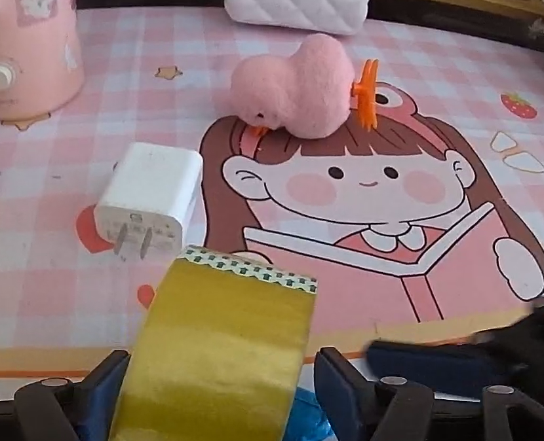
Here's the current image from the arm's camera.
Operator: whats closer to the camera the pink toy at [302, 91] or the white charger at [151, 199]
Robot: the white charger
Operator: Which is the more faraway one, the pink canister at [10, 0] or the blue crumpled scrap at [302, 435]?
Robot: the pink canister
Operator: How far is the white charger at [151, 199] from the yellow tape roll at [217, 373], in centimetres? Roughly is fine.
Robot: around 13 cm
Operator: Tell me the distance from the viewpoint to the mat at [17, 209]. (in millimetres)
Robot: around 245 mm
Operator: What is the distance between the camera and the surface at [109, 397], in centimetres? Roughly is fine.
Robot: around 11 cm
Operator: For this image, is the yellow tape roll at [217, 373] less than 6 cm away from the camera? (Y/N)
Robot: N
